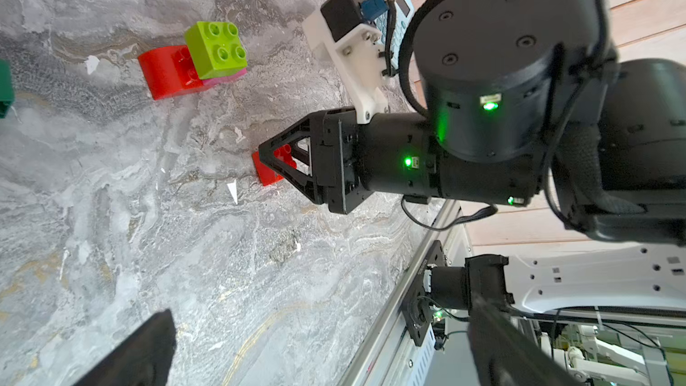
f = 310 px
With the gripper camera view in mind, would the lime brick @ (217, 51) be narrower than 2 centimetres?
[A] Yes [B] No
B
The camera is staying still. Which way should the red brick @ (166, 77) move so it's centred from side to side in the photo?
[A] right [B] left
A
